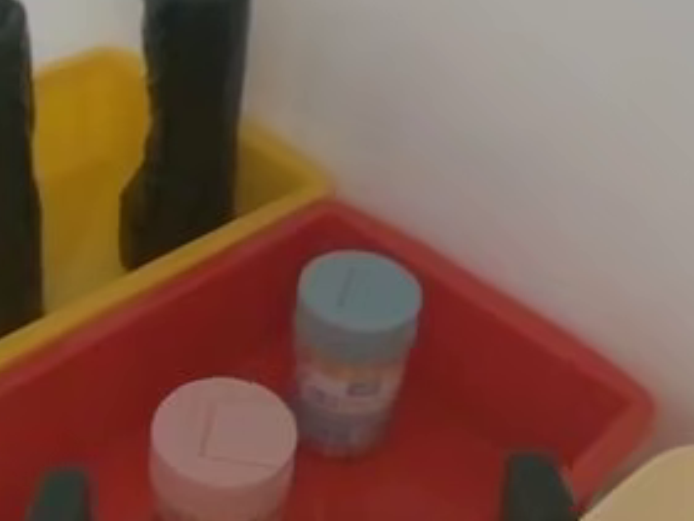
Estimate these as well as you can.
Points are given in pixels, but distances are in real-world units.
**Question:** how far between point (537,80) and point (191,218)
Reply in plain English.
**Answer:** The straight-line distance between point (537,80) and point (191,218) is 0.172 m.

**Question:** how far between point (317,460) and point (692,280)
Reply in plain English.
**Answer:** The straight-line distance between point (317,460) and point (692,280) is 0.169 m.

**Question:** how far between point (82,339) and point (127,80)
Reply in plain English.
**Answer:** The straight-line distance between point (82,339) and point (127,80) is 0.224 m.

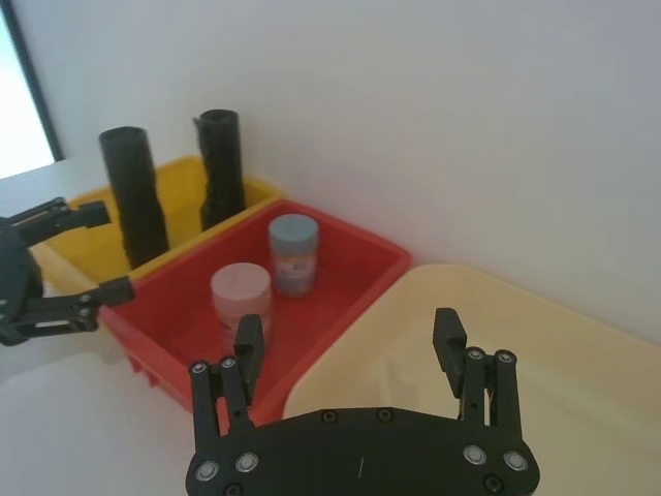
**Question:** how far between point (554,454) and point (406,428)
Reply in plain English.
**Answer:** The straight-line distance between point (554,454) and point (406,428) is 0.281 m.

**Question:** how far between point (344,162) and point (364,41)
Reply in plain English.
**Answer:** The straight-line distance between point (344,162) and point (364,41) is 0.120 m.

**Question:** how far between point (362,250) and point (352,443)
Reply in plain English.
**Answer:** The straight-line distance between point (362,250) and point (352,443) is 0.337 m.

